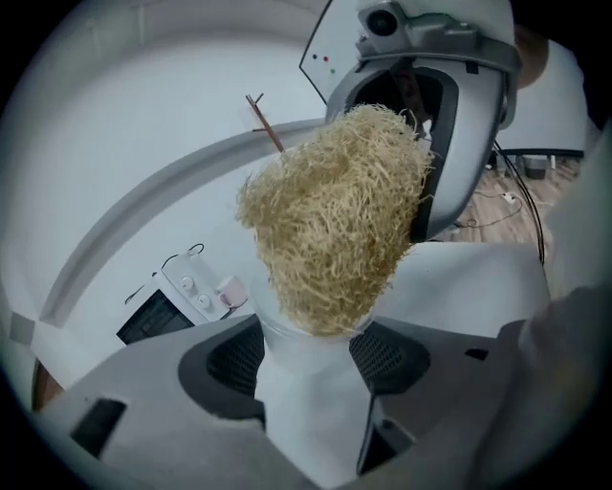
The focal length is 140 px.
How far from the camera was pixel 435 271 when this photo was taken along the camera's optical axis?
19.1 cm

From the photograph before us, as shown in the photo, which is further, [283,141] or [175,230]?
[283,141]

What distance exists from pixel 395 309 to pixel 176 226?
104.6 cm

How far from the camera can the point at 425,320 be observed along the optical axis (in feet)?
0.48

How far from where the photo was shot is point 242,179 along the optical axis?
2.922 feet

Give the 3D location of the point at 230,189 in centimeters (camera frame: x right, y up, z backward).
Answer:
(-49.4, 35.5, -85.4)

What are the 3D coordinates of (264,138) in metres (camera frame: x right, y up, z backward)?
(-0.323, 0.811, -0.951)

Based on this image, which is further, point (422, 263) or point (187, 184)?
point (187, 184)

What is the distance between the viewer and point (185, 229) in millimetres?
709

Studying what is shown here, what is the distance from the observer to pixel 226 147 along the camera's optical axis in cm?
77.7

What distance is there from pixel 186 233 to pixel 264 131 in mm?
858

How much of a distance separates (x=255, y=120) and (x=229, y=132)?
22.1 cm

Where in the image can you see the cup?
(304, 348)

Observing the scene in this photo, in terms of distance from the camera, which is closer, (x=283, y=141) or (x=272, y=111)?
(x=272, y=111)

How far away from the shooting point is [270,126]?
77.8 centimetres

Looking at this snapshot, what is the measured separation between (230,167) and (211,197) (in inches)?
9.56

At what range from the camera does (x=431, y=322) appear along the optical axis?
13.8 centimetres

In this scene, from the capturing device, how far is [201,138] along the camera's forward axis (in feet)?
2.04
